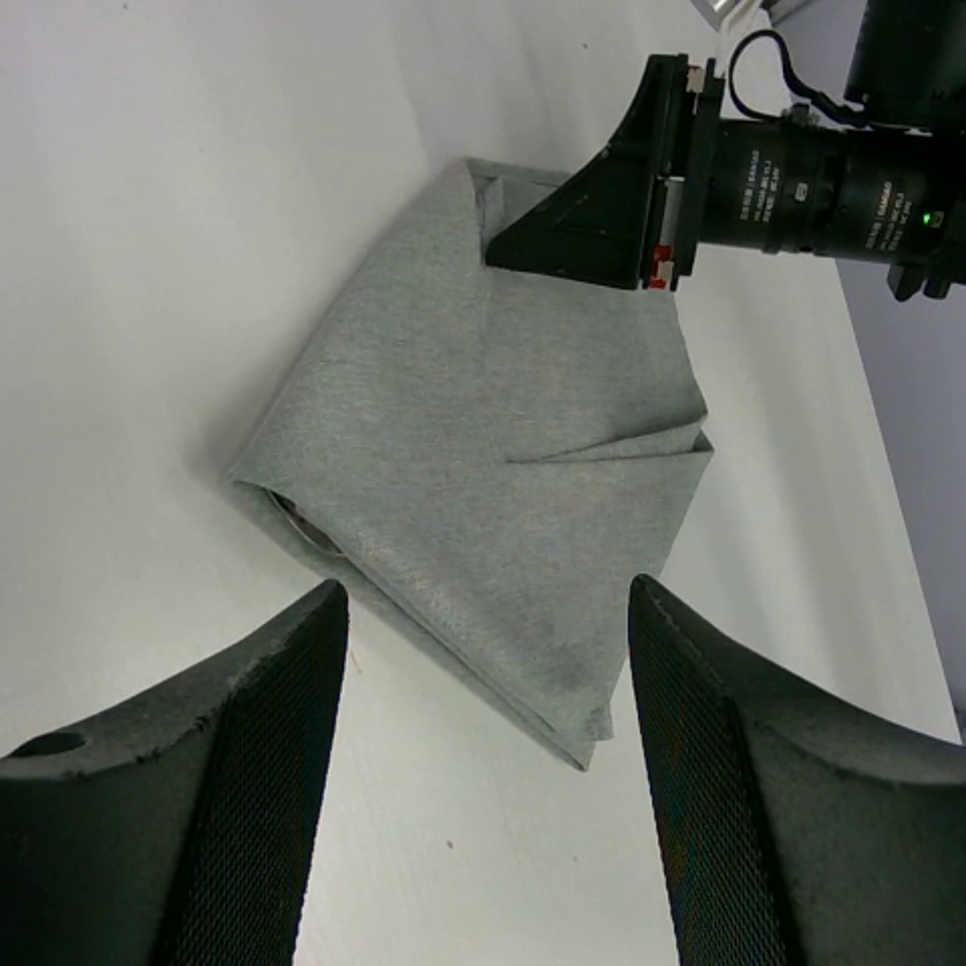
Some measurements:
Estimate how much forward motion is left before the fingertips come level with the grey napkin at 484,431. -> around 202 mm
